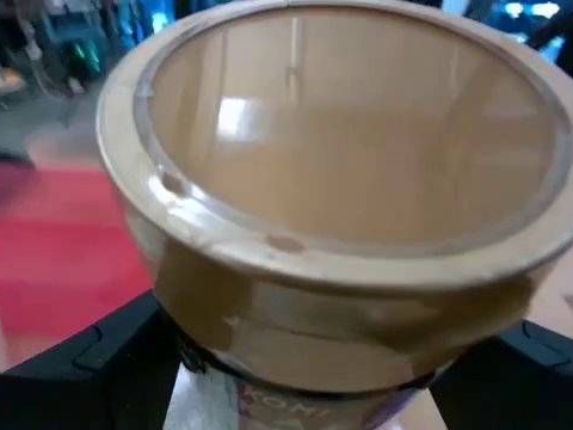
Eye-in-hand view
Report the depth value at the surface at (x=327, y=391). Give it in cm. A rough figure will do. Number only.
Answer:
7
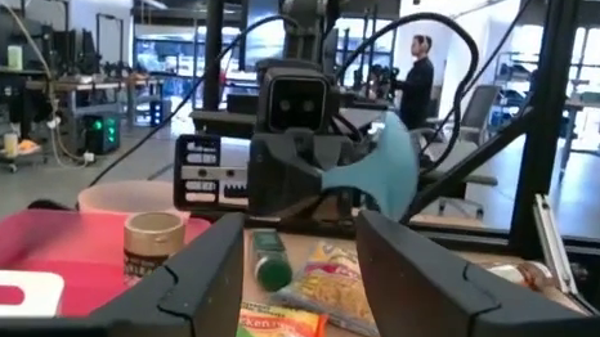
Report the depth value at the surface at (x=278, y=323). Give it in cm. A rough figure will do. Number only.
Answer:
39
